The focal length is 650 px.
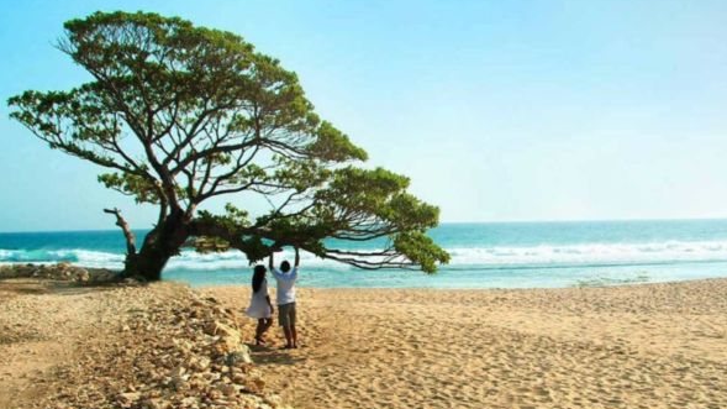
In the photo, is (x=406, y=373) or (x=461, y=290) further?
(x=461, y=290)

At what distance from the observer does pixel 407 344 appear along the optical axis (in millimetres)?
11692

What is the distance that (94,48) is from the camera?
14.8 metres

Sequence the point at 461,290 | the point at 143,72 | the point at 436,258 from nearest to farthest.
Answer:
the point at 436,258 < the point at 143,72 < the point at 461,290

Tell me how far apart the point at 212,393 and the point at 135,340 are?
2920 millimetres

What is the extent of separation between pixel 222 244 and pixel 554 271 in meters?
24.1

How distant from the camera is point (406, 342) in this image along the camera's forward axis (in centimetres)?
1179

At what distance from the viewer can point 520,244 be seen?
250 feet

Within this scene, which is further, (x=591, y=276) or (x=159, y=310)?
(x=591, y=276)

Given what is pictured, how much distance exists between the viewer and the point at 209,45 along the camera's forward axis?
14.0 m

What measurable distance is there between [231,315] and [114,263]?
3838cm

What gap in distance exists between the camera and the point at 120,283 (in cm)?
1589

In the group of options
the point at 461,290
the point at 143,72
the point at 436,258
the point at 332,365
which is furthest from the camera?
the point at 461,290

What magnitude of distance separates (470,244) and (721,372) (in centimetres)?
6710

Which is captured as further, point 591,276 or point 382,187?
point 591,276

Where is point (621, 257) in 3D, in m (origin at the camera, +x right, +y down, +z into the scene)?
(19.56, 4.04, 48.02)

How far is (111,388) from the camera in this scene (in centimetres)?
743

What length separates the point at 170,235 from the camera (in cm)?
1629

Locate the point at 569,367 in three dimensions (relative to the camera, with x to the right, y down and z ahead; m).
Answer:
(3.26, 2.58, 10.08)

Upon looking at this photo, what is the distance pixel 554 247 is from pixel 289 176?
51.9 m

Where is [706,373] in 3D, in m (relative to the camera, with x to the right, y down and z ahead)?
(5.29, 2.61, 9.72)

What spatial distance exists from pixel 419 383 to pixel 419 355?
1.67m

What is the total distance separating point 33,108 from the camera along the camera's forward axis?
15.4 metres
